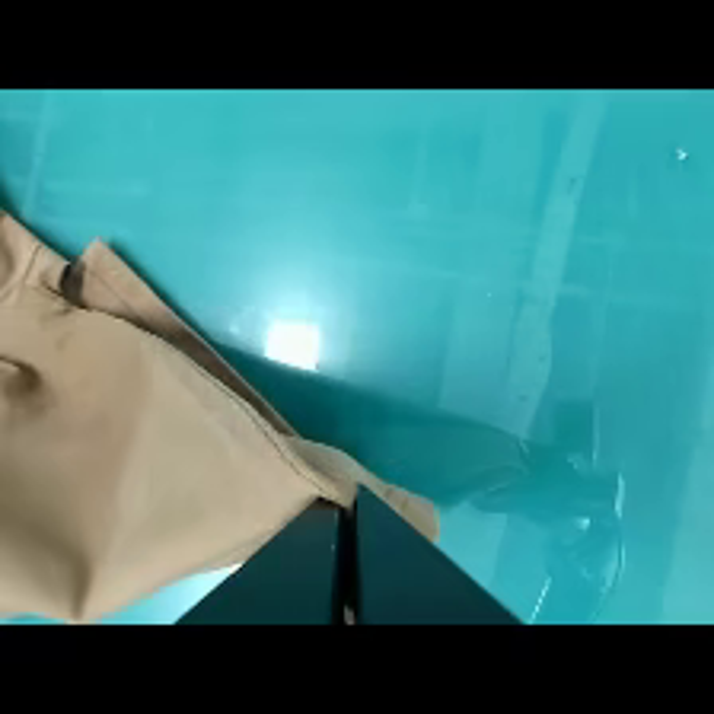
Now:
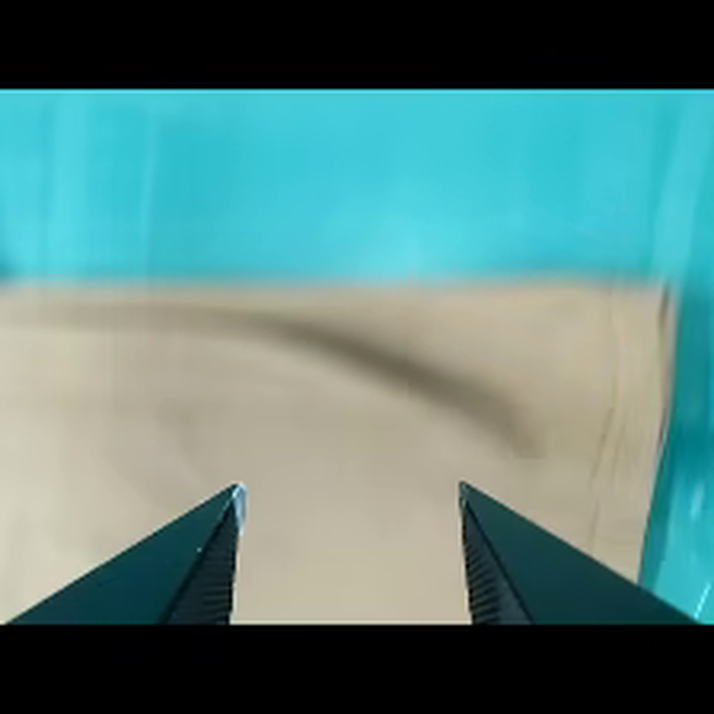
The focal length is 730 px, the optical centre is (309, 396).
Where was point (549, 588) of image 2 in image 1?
on the gripper
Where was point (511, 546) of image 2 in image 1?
on the gripper
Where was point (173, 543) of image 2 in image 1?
on the gripper
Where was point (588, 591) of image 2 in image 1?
on the gripper
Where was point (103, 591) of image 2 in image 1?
on the gripper
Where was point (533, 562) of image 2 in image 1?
on the gripper
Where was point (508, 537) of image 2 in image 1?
on the gripper
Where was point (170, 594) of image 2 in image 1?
on the gripper
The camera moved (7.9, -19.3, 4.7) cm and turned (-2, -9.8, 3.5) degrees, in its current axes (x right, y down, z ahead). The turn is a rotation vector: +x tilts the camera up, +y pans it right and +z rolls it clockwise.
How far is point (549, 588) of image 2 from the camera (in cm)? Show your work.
Match in image 1: it moves with the camera, so can't triangulate
Depth ≈ 12.2 cm
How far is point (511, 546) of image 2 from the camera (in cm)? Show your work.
Match in image 1: it moves with the camera, so can't triangulate
Depth ≈ 14.0 cm
